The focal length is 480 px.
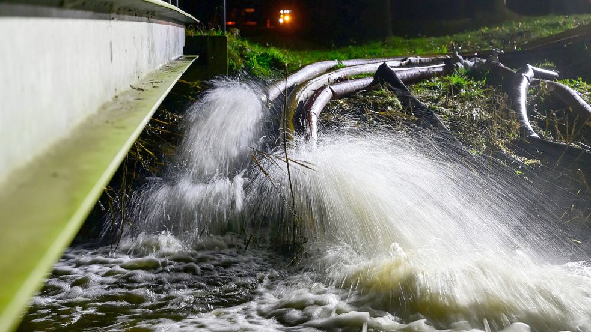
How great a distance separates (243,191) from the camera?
445 cm

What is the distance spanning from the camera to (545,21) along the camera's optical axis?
17.3 metres

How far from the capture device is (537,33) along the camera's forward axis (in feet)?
49.4

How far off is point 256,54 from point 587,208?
4757 mm

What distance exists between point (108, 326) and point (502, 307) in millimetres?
2343

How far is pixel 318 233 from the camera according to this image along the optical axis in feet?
13.0

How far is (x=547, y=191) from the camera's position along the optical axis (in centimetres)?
482

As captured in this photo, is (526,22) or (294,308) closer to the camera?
(294,308)

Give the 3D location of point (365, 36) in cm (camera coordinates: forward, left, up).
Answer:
(1741, -254, 466)

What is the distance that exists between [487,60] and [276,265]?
258 inches

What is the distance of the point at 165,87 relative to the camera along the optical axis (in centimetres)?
277

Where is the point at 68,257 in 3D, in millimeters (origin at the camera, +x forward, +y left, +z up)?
(3902, 1832, -744)

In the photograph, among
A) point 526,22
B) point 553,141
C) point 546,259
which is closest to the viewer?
point 546,259

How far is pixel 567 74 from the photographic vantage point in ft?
31.1

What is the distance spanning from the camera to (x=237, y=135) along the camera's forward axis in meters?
5.14

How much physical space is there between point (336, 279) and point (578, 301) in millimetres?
1542

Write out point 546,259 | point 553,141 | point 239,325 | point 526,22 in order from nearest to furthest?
point 239,325 < point 546,259 < point 553,141 < point 526,22

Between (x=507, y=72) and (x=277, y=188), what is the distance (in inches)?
217

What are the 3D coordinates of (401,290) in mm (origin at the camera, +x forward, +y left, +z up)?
(3117, -683, -808)

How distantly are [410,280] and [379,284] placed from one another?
21cm

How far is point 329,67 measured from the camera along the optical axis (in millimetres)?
8289

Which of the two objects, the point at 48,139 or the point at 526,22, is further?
the point at 526,22

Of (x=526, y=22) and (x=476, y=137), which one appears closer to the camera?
(x=476, y=137)
